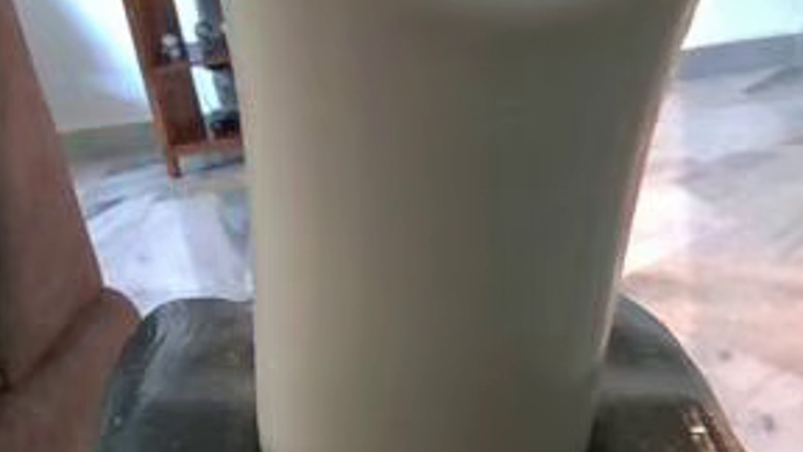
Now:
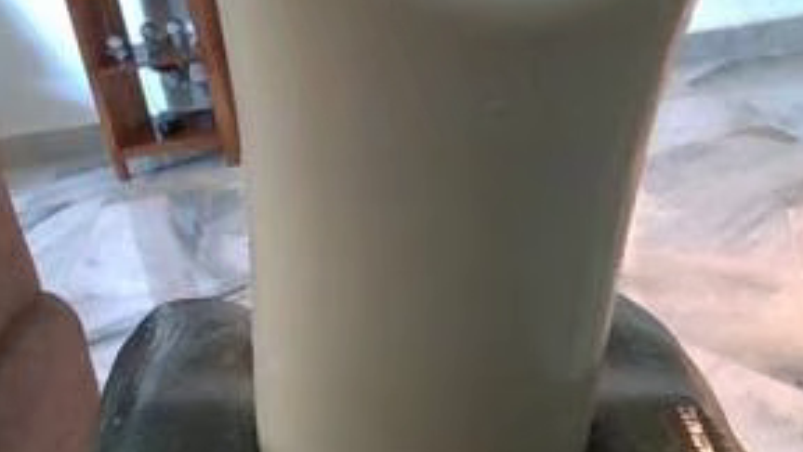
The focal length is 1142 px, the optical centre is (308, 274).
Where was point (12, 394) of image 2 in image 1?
[75, 388]
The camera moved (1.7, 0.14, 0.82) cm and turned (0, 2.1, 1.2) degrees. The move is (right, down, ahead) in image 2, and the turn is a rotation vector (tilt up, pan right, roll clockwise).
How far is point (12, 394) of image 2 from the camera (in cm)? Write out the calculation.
Same point in image 1: (75, 388)
Lens distortion: small
Corrected for the turn = (75, 388) rotated by (0, -2.1, -1.2) degrees = (34, 394)
Parallax in x = 34 - 12 = 22 px
Pixels from centre = 34 - 308 = -274 px
Depth = (focal length · move right - pixels from centre · move ahead) / parallax = (1142 · 1.7 - (-274) · 0.82) / 22 = (1941.4 - (-224.68)) / 22 = 2166.08 / 22 = 98.5 cm
